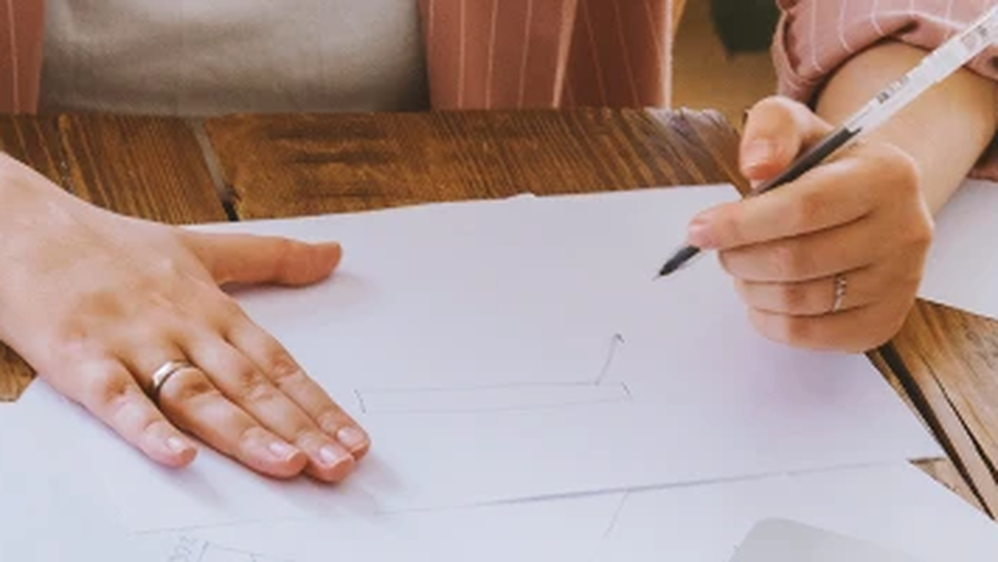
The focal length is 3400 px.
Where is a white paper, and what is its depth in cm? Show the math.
Position in the image: (527, 372)
Opposite edges: (63, 406), (856, 355)
Size in pixels = sqrt((856 - 63)^2 + (406 - 355)^2) = 795 px
True size: about 25.2 cm
Distance from the camera = focal length * true size / size in pixels = 3400 * 25.2 / 795 = 107.8 cm
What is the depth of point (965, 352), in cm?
111.0
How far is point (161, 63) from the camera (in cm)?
134.4
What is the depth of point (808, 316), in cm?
109.3
